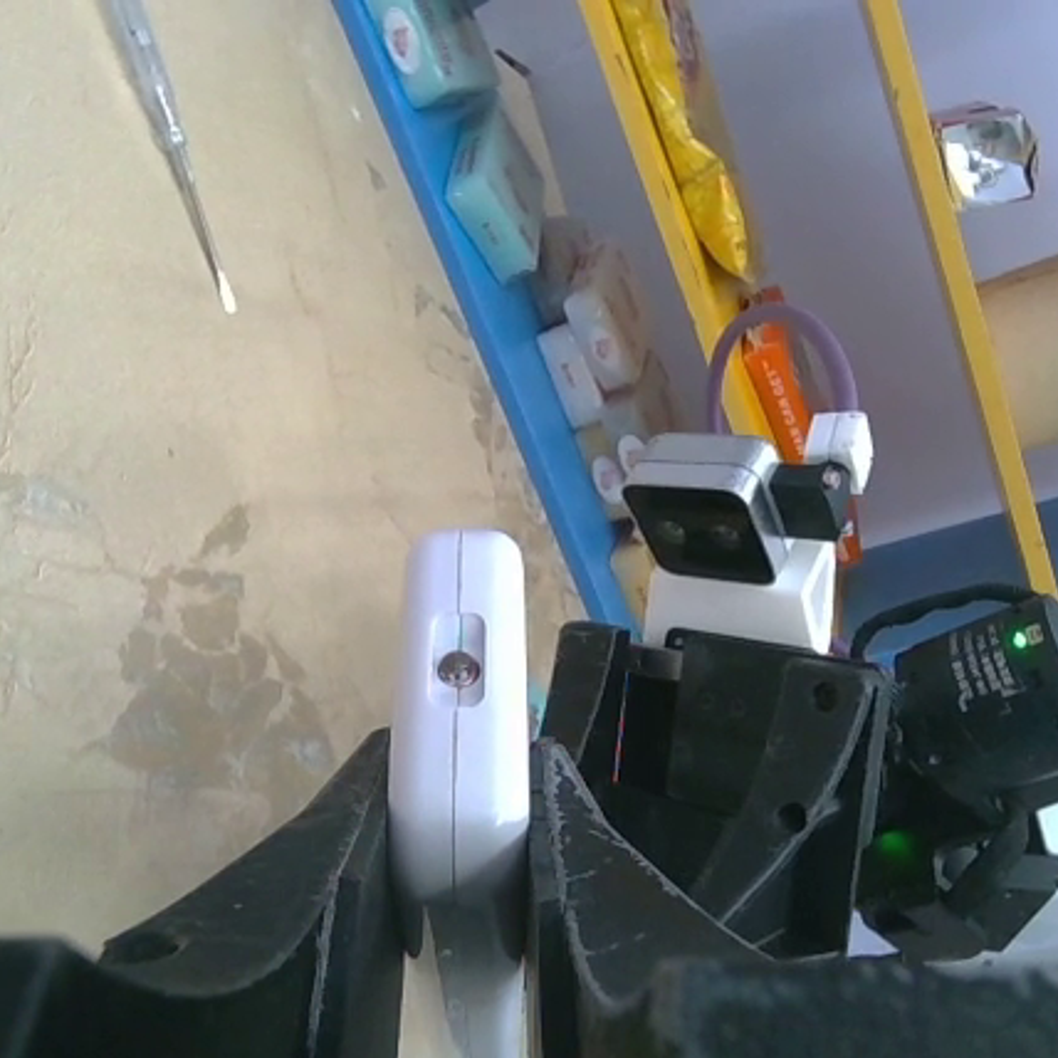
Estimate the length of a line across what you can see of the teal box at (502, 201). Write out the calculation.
Physical size: about 8.9 cm
Opposite edges: (462, 136), (538, 258)
Size in pixels = sqrt((538 - 462)^2 + (258 - 136)^2) = 144 px
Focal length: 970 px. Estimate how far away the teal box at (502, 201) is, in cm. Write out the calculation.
Distance from the camera = focal length * physical size / size in pixels = 970 * 8.9 / 144 = 60.0 cm
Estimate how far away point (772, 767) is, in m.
0.25
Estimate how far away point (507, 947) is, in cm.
12.3
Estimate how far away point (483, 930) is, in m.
0.12
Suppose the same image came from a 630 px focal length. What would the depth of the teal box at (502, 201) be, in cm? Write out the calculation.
Distance from the camera = focal length * physical size / size in pixels = 630 * 8.9 / 144 = 38.9 cm
